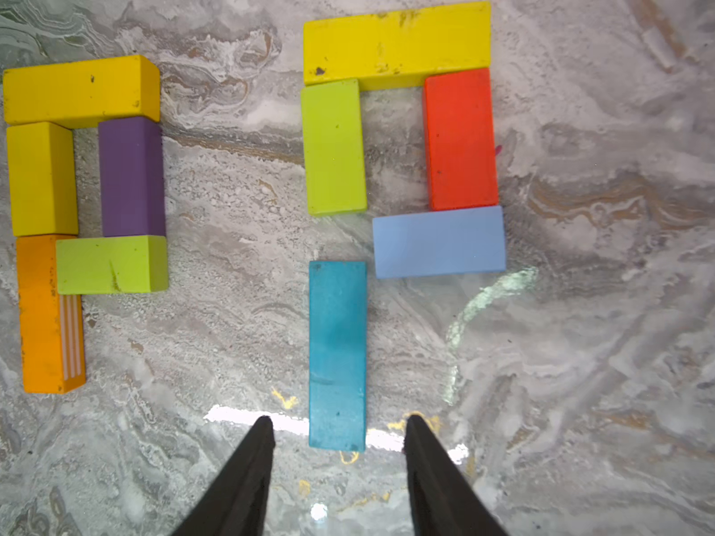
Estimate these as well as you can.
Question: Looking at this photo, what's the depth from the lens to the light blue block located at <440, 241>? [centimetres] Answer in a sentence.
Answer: In camera coordinates, the light blue block located at <440, 241> has a depth of 14.4 cm.

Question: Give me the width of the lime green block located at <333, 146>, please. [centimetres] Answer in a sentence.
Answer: The width across the lime green block located at <333, 146> works out to 3.0 cm.

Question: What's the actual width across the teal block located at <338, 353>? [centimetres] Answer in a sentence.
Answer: Side to side, the width of the teal block located at <338, 353> is about 2.9 cm.

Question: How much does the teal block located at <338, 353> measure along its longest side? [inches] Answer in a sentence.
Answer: Taking its longest dimension, the teal block located at <338, 353> measures about 3.5 in.

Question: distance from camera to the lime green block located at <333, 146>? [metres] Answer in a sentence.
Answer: The lime green block located at <333, 146> sits 0.150 m from the camera.

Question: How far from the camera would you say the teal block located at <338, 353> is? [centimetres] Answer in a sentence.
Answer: Seen from the camera, the teal block located at <338, 353> lies at a depth of 15.3 cm.

